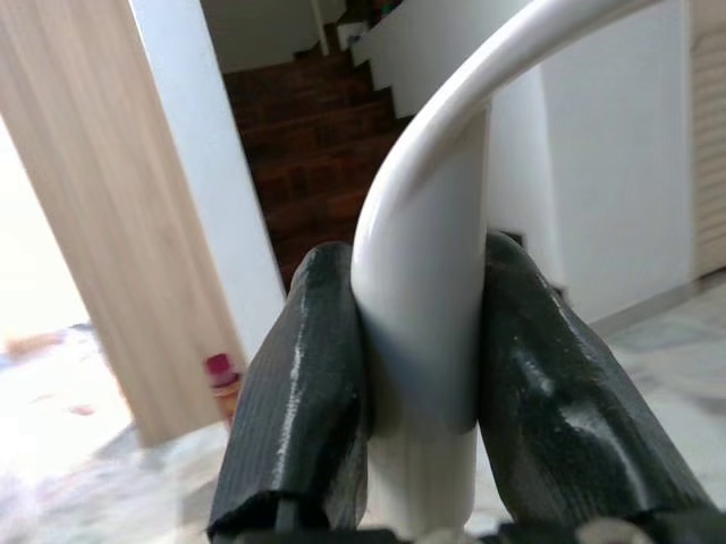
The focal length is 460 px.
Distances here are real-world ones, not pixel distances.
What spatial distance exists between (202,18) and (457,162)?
1.09 m

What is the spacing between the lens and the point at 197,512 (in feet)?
3.67

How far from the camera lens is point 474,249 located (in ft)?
0.21

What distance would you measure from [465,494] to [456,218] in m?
0.06

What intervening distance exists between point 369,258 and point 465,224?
1.4 cm

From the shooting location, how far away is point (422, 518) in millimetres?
86

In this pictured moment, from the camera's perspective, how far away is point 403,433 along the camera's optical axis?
7.6 centimetres

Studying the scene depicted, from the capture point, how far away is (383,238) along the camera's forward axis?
0.06 meters

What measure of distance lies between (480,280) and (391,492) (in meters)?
0.04

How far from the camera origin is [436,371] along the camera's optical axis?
0.07 m

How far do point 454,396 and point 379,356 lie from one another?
0.54 inches

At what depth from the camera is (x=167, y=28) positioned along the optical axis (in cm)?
95.2

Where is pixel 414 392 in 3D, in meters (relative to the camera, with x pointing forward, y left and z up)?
(0.071, -0.008, -0.020)

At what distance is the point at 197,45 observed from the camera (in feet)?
3.18

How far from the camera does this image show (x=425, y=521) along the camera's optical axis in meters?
0.09

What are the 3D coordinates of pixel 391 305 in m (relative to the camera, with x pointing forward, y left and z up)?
(0.066, -0.004, -0.006)

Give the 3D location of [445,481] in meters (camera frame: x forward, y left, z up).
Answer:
(0.082, -0.015, -0.039)
